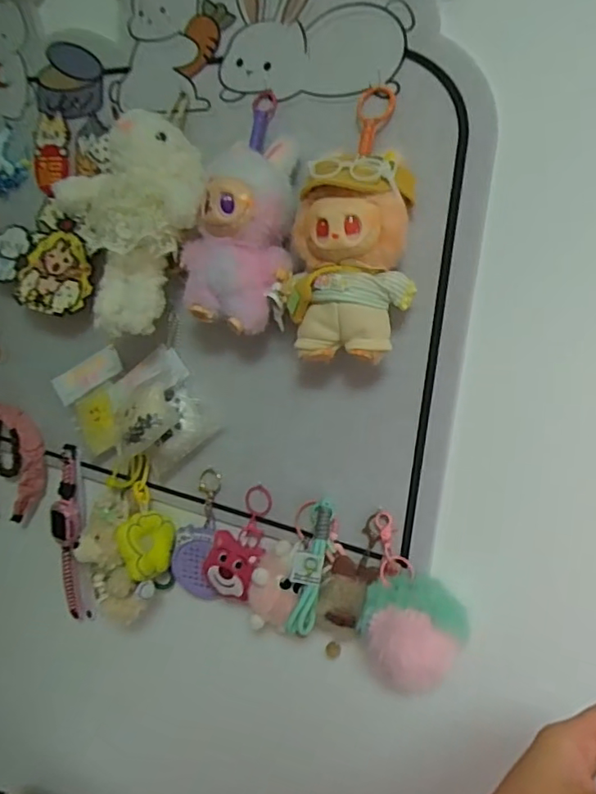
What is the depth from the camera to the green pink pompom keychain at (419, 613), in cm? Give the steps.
Opposite edges: (366, 523), (464, 644)
Actual size across the line of sight ≈ 13.4 cm
Size in the image = √((464 − 366)² + (644 − 523)²) = 156 px
Focal length ≈ 560 px
Depth = focal length × actual size / size in the image = 560 × 13.4 / 156 = 48.1 cm
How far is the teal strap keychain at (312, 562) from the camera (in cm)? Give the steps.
Opposite edges: (321, 501), (296, 636)
Actual size across the line of sight ≈ 12.7 cm
Size in the image = √((321 − 296)² + (636 − 501)²) = 137 px
Depth = focal length × actual size / size in the image = 560 × 12.7 / 137 = 51.9 cm
